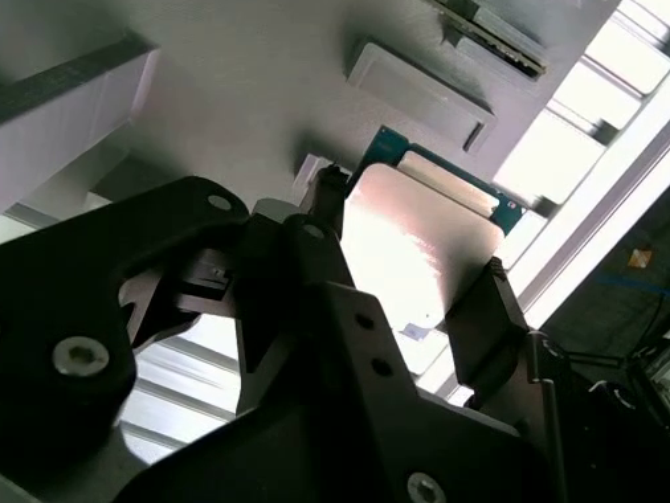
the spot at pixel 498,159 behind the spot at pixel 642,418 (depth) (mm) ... 116
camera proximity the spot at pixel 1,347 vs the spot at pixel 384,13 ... spot at pixel 1,347
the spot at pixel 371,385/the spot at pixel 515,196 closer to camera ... spot at pixel 371,385
